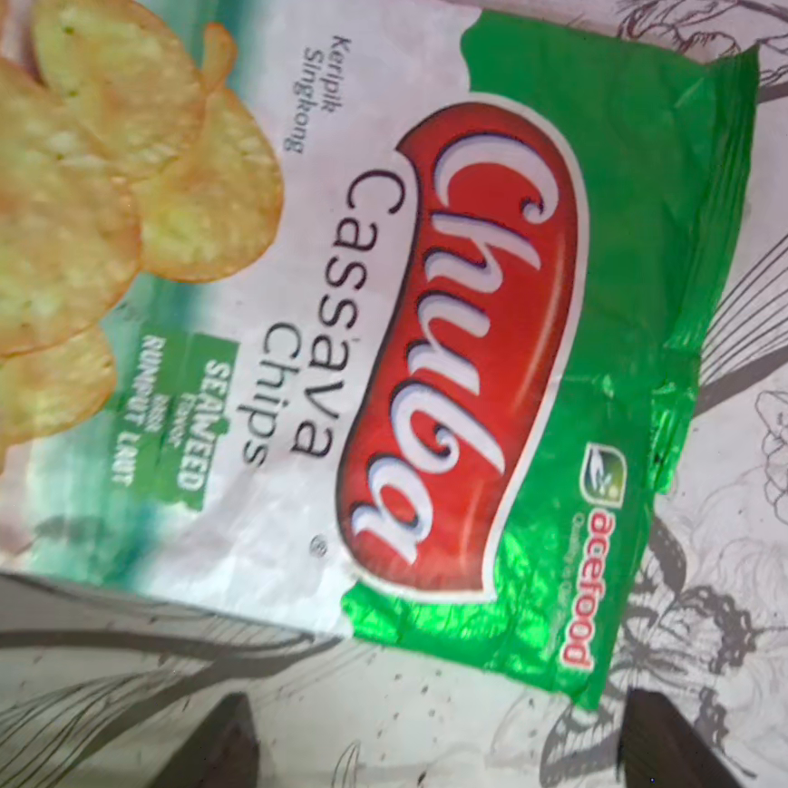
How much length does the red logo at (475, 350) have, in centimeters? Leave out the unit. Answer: 13.9
